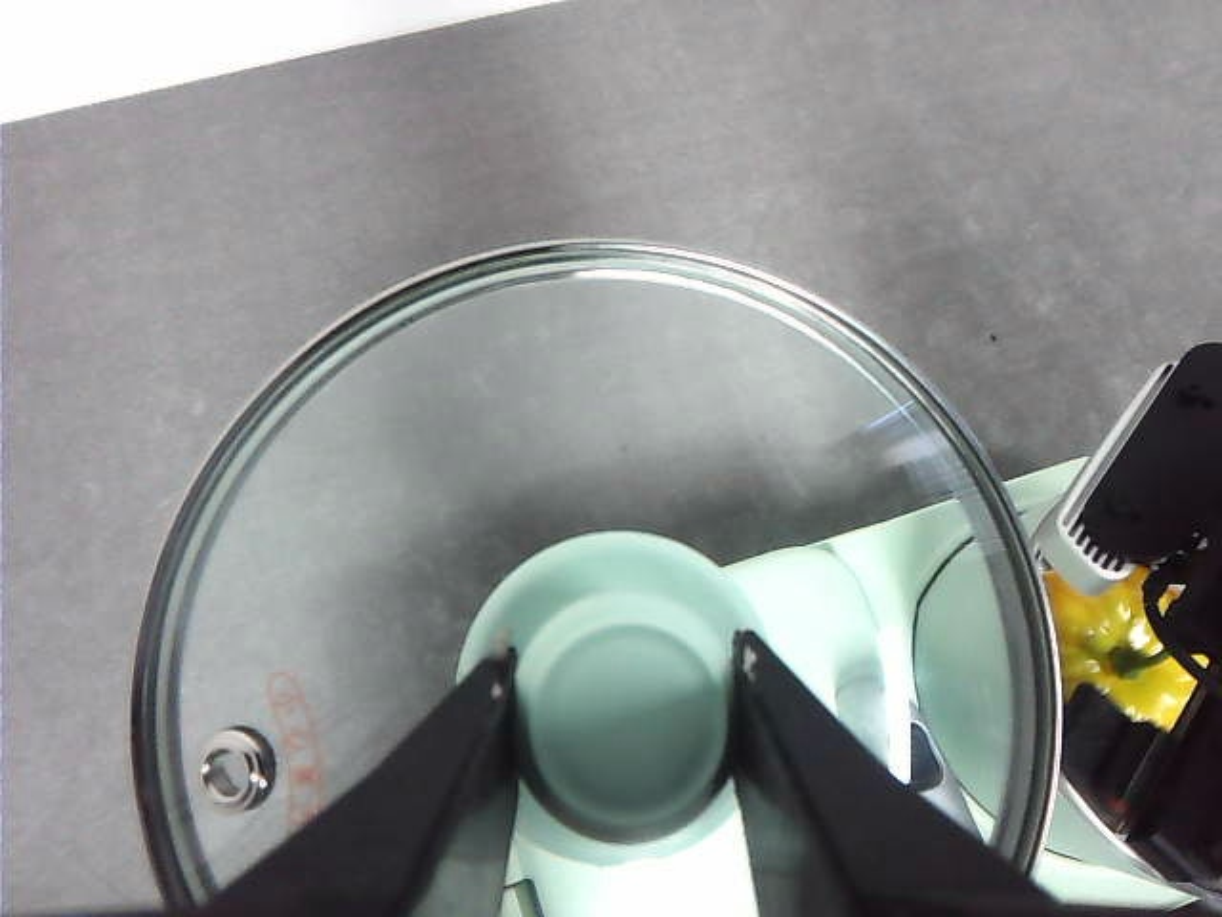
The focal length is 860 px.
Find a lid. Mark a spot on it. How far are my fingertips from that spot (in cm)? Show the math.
Where the fingertips would meet: pixel (632, 667), depth ≈ 12.3 cm
Lid: pixel (520, 402), depth ≈ 16.4 cm
Forward = object depth − fingertip depth = 16.4 − 12.3 = 4.1 cm
Right of the fingertips ≈ -2.1 cm
Down from the fingertips ≈ -4.1 cm
Straight-line distance = √(forward² + right² + down²) = √(4.1² + (-2.1)² + (-4.1)²) = 6.2 cm
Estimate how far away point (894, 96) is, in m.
0.549
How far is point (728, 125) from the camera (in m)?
0.534
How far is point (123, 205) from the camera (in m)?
0.490
